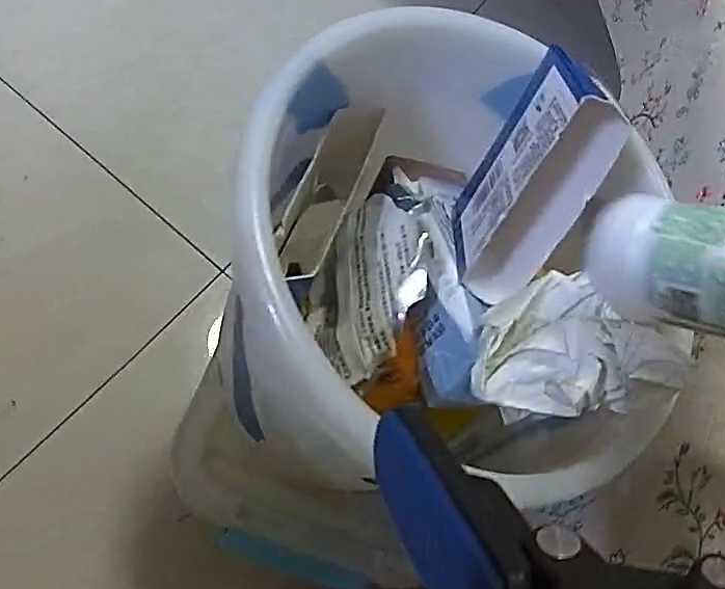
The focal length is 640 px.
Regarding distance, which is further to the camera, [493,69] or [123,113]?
[123,113]

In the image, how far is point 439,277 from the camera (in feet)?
0.783

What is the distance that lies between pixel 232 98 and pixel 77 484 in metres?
0.368

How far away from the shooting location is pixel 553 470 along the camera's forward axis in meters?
0.200

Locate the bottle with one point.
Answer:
(691, 259)

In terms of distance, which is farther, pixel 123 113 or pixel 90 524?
pixel 123 113

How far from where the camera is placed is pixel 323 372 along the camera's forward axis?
0.172 m

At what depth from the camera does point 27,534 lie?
0.388 m

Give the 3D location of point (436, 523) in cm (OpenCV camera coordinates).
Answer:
(1.3, 3.4, 9.3)

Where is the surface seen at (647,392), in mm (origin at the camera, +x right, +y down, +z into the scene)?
(102, 34, 206)

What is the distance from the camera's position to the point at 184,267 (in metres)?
0.495

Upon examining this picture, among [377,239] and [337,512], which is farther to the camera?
[337,512]

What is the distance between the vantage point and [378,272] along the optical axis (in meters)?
0.244

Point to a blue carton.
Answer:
[525,155]

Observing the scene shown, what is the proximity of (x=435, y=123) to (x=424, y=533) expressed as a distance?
23.2 cm

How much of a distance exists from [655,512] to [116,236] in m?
0.437

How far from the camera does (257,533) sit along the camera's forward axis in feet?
1.065

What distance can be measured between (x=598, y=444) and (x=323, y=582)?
0.191 m

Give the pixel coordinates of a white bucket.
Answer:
(286,134)

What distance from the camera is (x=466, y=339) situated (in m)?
0.223
